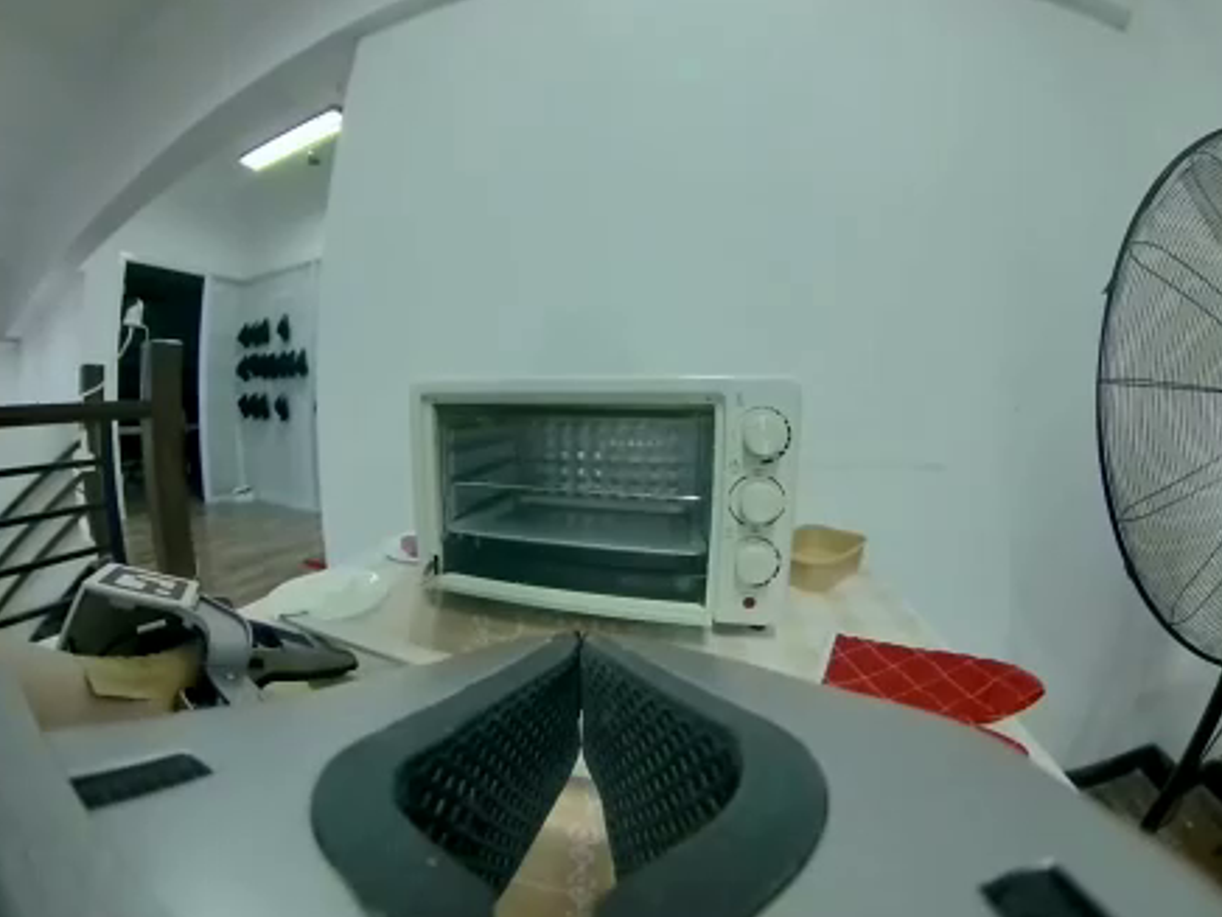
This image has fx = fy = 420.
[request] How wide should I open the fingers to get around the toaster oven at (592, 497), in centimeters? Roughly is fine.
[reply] 24 centimeters
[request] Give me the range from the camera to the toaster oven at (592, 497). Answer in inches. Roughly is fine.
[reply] 26 inches
